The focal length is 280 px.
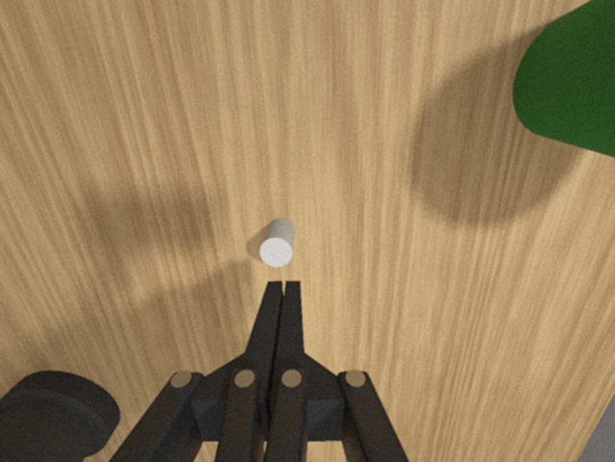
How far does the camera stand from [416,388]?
0.778 ft

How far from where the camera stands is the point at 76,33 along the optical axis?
0.460 feet

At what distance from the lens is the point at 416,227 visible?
180 millimetres

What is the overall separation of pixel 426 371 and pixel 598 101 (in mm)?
206

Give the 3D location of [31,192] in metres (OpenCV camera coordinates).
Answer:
(-0.170, -0.024, 0.173)

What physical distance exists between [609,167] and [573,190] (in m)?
0.021

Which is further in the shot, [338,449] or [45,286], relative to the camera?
[338,449]

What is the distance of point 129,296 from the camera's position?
0.203 meters

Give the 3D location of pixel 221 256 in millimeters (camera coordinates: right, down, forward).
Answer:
(-58, 17, 189)

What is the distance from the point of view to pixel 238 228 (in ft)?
0.594

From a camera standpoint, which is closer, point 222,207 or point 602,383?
point 222,207

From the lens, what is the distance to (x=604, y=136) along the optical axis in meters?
0.104

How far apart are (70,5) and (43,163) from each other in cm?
8.6

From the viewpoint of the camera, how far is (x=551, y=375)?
0.230 meters

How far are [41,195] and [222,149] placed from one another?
4.68 inches

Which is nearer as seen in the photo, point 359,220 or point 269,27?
point 269,27

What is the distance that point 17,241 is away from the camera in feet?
0.610
